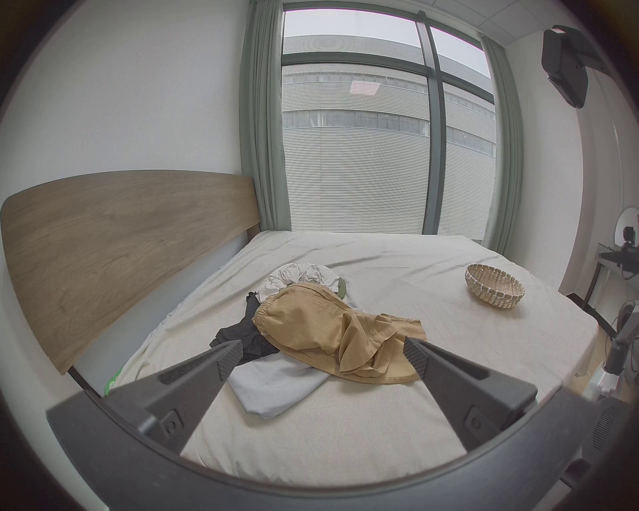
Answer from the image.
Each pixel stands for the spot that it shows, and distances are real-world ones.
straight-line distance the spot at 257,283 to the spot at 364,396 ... 54.6 cm
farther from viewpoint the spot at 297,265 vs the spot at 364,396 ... the spot at 297,265
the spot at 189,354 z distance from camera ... 33.3 cm
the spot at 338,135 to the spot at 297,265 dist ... 125.9 cm
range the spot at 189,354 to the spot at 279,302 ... 28.0 cm
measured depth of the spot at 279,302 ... 38.4 cm
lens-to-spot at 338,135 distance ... 128.9 cm
